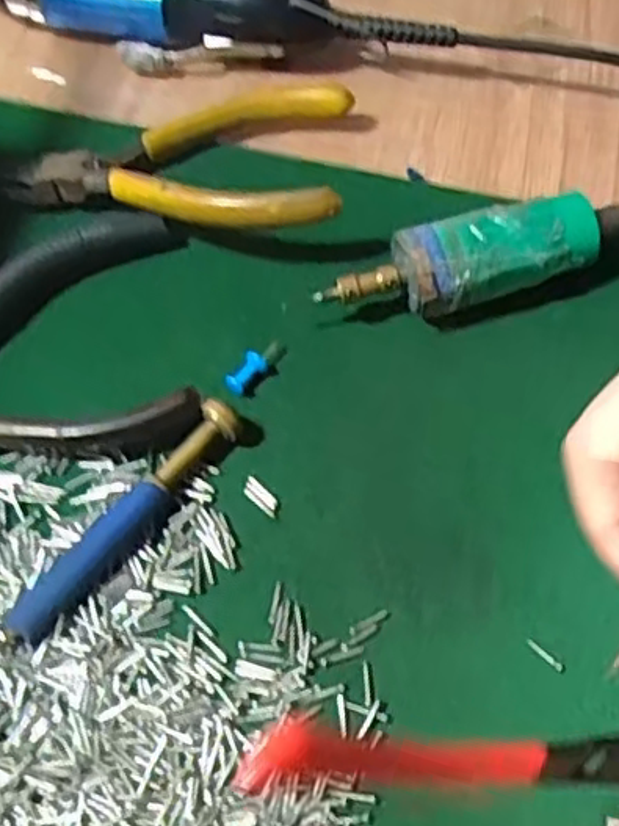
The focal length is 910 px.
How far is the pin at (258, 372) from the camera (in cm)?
29.5
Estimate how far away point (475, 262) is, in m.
0.290
